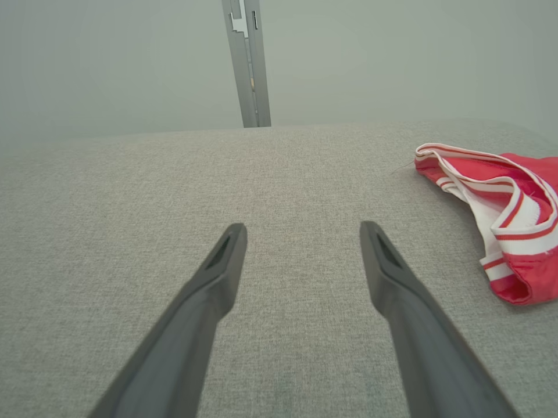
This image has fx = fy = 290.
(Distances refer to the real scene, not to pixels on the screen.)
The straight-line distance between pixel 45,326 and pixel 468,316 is twenty-seven centimetres.
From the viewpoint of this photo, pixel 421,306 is seven centimetres away.
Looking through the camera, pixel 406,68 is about sixty-seven centimetres away.
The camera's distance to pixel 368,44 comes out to sixty-four centimetres.
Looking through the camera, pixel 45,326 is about nineteen centimetres away.
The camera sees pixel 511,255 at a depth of sixteen centimetres.
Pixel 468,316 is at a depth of seventeen centimetres.
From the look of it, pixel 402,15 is sixty centimetres from the camera.
